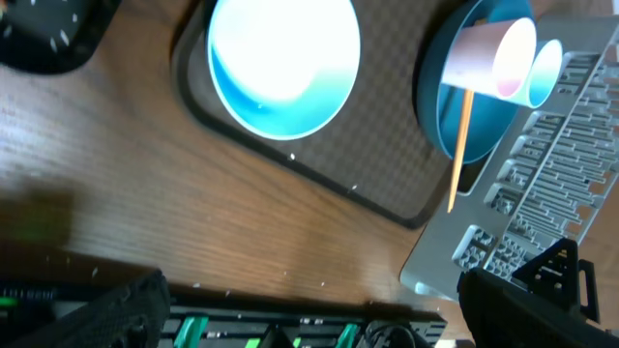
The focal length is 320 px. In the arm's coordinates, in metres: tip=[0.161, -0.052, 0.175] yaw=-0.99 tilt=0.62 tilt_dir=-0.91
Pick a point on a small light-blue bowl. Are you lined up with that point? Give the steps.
Small light-blue bowl: at (286, 120)
Where the gripper would land if lowered vertically: (168, 138)
Offset right in the image ≈ 0.086 m
Offset up in the image ≈ 0.008 m
Image right, in the arm's axes = (cos(yaw), sin(yaw)) = (cos(-0.99), sin(-0.99)) = (0.549, -0.836)
Image up, in the arm's axes = (-sin(yaw), cos(yaw)) = (0.836, 0.549)
Move = offset right × image right + offset up × image up = 0.086 × (0.549, -0.836) + 0.008 × (0.836, 0.549) = (0.054, -0.068) m
New position = tip + move = (0.161, -0.052) + (0.054, -0.068) = (0.215, -0.120) m
Distance to move = √(0.054² + (-0.068)²) = 0.087 m
Lined up (within 0.02 m)? 0.087 ≥ 0.02, so no
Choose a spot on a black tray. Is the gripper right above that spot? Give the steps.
Black tray: at (370, 158)
Where the gripper would land if lowered vertically: (168, 138)
Offset right in the image ≈ 0.212 m
Offset up in the image ≈ -0.058 m
Image right, in the arm's axes = (cos(yaw), sin(yaw)) = (cos(-0.99), sin(-0.99)) = (0.549, -0.836)
Image up, in the arm's axes = (-sin(yaw), cos(yaw)) = (0.836, 0.549)
Move = offset right × image right + offset up × image up = 0.212 × (0.549, -0.836) + (-0.058) × (0.836, 0.549) = (0.068, -0.209) m
New position = tip + move = (0.161, -0.052) + (0.068, -0.209) = (0.229, -0.261) m
Distance to move = √(0.068² + (-0.209)²) = 0.220 m
Lined up (within 0.02 m)? 0.220 ≥ 0.02, so no
